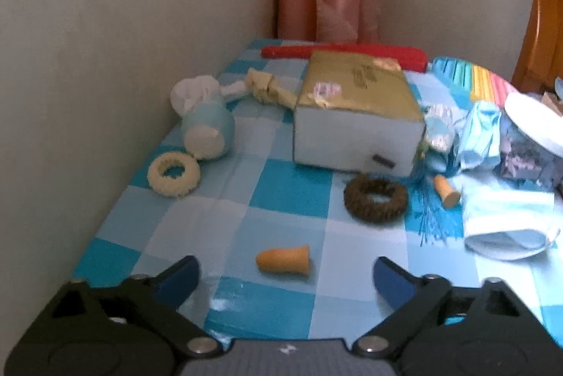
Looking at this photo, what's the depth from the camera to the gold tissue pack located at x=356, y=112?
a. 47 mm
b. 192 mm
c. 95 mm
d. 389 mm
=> b
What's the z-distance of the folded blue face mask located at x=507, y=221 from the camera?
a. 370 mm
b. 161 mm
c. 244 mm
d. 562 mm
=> b
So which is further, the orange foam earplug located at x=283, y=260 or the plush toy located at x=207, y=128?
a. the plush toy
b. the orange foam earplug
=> a
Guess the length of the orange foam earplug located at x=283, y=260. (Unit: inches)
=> 1.2 in
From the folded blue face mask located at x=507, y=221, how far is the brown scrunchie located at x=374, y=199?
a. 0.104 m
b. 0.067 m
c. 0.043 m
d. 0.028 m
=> a
